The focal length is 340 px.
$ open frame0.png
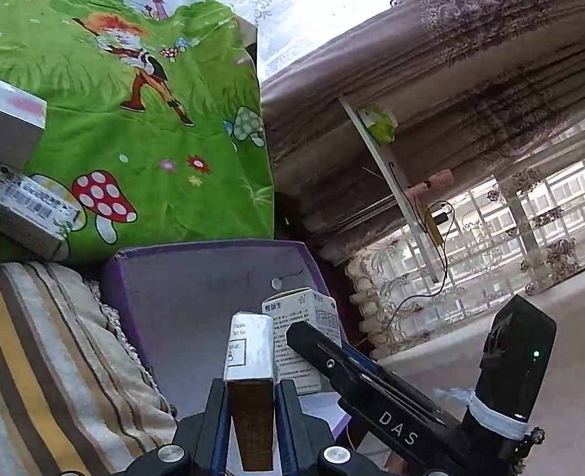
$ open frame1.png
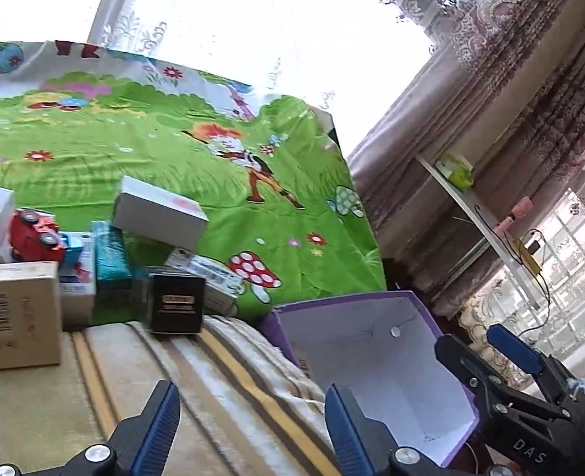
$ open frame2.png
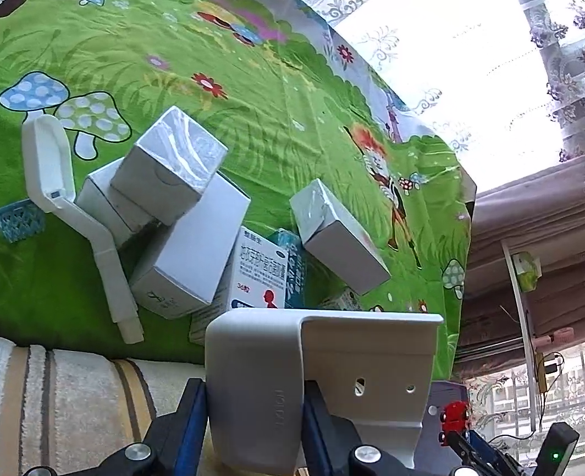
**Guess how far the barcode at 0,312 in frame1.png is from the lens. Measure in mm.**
122

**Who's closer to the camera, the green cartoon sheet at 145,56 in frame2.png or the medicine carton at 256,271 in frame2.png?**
medicine carton

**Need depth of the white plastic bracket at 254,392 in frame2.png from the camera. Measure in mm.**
99

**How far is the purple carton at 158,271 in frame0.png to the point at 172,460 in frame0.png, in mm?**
258

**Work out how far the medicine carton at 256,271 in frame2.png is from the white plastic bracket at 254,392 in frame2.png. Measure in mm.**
103

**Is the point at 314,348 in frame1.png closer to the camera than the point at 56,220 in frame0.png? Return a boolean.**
false

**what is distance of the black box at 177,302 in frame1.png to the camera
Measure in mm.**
205

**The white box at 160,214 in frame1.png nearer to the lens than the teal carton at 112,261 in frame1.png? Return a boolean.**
false

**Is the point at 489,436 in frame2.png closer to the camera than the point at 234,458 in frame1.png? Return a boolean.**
false

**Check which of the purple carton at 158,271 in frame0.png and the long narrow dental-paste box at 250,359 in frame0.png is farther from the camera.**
purple carton

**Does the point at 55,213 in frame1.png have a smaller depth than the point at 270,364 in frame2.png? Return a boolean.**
false

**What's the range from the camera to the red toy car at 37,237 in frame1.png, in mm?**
180

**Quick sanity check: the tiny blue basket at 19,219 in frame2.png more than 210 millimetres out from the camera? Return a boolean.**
false

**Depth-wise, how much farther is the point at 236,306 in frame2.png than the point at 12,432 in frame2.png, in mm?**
107

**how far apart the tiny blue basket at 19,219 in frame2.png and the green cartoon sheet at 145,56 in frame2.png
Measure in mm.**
208

